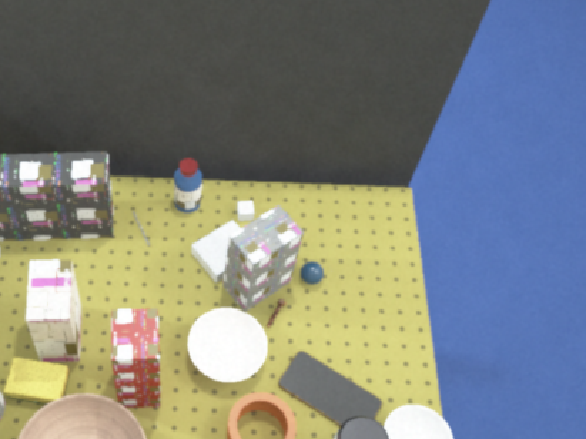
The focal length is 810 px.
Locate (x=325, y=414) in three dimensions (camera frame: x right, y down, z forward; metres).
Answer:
(0.048, 0.299, 1.275)

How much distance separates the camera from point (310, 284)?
4.539ft

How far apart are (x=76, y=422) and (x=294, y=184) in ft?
1.91

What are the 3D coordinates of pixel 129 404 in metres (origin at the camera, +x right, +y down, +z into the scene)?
(-0.251, 0.284, 1.227)

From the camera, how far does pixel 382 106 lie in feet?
4.55

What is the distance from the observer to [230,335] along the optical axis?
132.5cm

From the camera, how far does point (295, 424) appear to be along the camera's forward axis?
1.22m

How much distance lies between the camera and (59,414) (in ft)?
3.88

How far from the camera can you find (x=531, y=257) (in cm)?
241.0

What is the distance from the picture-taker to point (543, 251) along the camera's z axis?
242.5cm

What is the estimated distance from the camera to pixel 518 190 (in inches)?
99.58

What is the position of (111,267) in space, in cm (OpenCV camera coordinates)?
(-30.9, 8.3, 136.6)

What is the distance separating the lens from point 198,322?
1.29m
